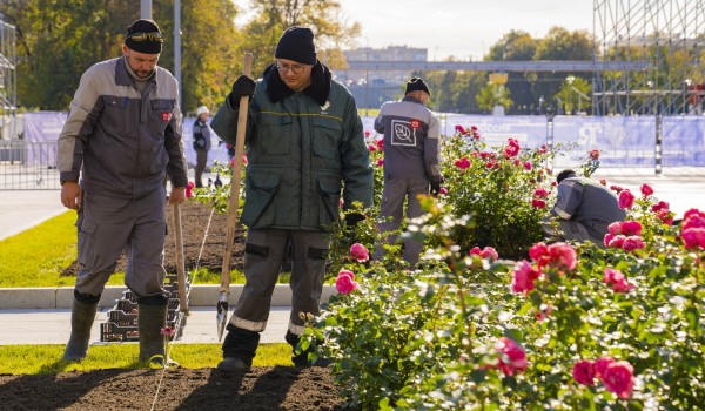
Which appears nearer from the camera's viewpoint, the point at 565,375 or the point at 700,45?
the point at 565,375

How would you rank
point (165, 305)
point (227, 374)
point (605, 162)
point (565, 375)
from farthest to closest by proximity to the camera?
point (605, 162) → point (165, 305) → point (227, 374) → point (565, 375)

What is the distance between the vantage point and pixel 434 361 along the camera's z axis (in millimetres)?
4750

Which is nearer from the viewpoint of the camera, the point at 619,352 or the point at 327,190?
the point at 619,352

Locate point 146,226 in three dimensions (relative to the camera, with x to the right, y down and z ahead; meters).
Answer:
(-1.13, 0.11, 7.27)

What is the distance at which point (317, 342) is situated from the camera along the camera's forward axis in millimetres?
6051

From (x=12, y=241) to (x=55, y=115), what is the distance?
77.8 ft

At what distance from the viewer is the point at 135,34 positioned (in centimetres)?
697

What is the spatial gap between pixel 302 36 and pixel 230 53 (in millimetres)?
50963

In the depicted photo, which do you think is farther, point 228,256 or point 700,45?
point 700,45

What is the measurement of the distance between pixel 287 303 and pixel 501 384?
6841 mm

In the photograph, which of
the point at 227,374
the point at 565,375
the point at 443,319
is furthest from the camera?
the point at 227,374

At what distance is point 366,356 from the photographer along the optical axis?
17.2ft

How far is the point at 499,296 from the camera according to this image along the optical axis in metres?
5.54

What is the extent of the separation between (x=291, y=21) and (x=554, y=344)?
55644 millimetres

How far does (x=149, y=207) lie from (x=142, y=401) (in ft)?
5.61

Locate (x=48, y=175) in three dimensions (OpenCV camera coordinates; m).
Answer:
(-6.99, -0.69, 30.53)

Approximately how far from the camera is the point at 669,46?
4925cm

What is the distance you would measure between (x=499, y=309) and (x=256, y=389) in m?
2.06

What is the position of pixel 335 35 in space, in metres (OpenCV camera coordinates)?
(-0.76, -7.55, 59.03)

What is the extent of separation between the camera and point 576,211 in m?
10.2

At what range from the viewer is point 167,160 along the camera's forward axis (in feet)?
23.9

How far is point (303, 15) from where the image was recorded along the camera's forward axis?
192ft
